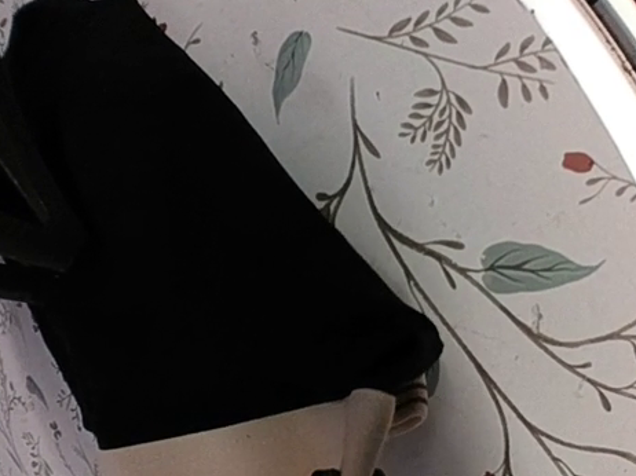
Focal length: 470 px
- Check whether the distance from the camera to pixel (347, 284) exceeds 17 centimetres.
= nope
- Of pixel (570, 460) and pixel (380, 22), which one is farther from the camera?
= pixel (380, 22)
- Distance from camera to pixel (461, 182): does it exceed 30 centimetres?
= nope
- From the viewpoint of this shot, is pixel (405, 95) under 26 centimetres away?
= yep
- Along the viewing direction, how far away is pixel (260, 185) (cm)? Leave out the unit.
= 14.9
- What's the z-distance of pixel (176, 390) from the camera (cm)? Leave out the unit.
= 14.5
